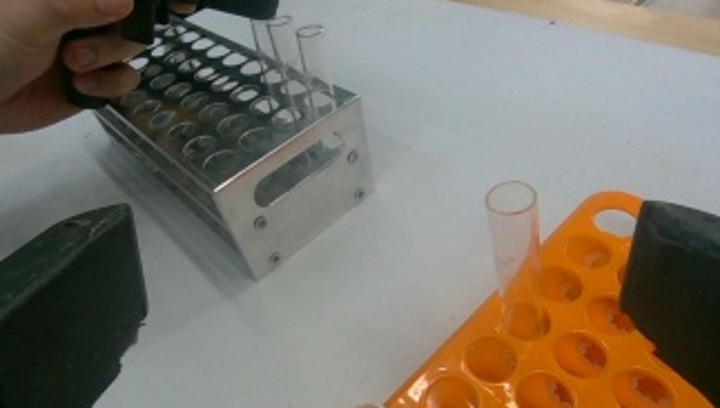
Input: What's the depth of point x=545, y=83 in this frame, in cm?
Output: 38.8
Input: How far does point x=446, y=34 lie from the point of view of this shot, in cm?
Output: 47.3
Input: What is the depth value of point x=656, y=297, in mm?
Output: 80
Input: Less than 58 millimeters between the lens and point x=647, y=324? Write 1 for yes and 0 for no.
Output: 0
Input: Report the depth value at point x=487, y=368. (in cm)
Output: 18.1
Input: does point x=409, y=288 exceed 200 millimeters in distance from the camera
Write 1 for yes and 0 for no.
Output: 1
